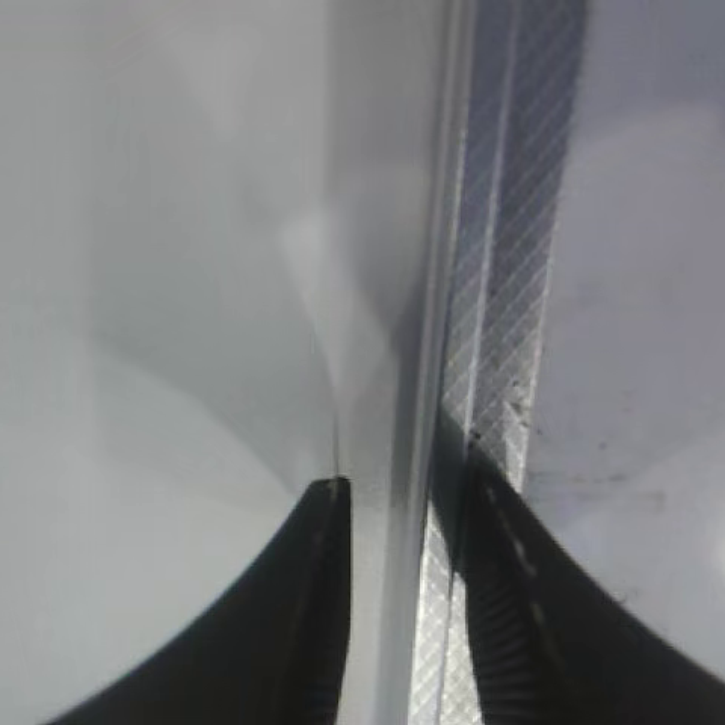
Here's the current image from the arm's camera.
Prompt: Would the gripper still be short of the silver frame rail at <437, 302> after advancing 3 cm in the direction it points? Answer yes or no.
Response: No

